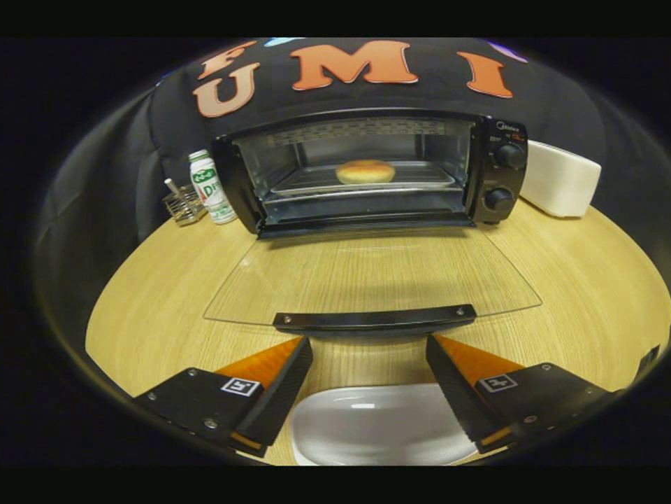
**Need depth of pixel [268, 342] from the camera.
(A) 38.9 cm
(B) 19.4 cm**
(B)

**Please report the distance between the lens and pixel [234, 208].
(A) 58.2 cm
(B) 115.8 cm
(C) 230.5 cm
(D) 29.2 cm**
(D)

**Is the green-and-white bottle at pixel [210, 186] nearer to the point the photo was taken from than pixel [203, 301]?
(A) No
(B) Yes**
(A)

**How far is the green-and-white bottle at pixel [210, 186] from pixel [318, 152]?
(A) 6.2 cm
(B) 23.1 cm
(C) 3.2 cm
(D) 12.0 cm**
(B)

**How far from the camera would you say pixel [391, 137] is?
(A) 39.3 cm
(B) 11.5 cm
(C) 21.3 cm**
(A)

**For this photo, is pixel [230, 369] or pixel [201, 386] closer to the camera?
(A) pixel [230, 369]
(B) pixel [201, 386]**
(B)

